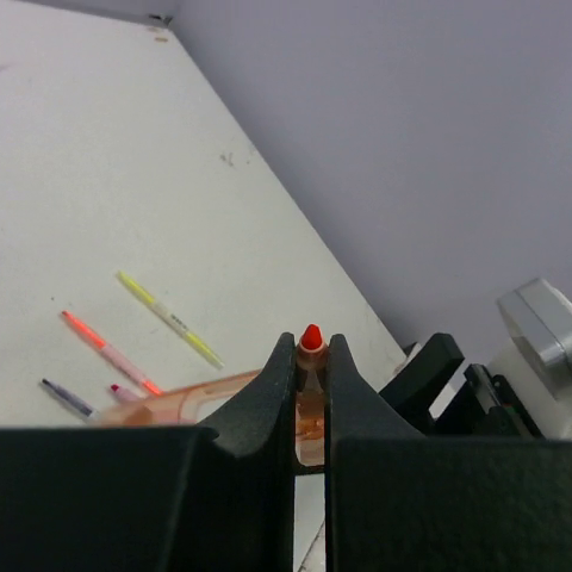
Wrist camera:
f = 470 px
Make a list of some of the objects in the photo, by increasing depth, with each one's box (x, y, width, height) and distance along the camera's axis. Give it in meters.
orange highlighter: [296, 324, 33, 144], 0.136 m
dark gray pen: [42, 379, 53, 40], 0.368 m
pink pen: [110, 384, 31, 19], 0.402 m
orange highlighter: [62, 311, 100, 85], 0.416 m
yellow highlighter: [117, 272, 107, 96], 0.468 m

